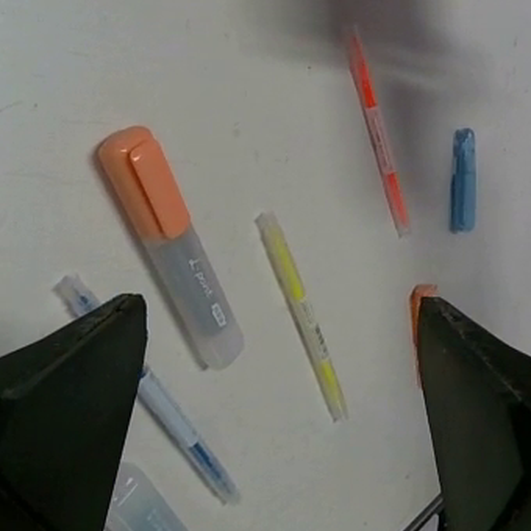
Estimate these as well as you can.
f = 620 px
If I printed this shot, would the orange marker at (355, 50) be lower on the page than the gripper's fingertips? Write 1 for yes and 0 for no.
0.
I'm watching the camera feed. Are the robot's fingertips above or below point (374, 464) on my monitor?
The robot's fingertips appear above point (374, 464) in the picture.
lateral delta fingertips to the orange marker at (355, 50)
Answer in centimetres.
Probably 3.7 centimetres right.
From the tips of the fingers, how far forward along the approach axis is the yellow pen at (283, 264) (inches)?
The yellow pen at (283, 264) is 4.5 inches ahead.
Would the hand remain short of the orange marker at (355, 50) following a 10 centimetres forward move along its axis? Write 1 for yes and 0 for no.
1
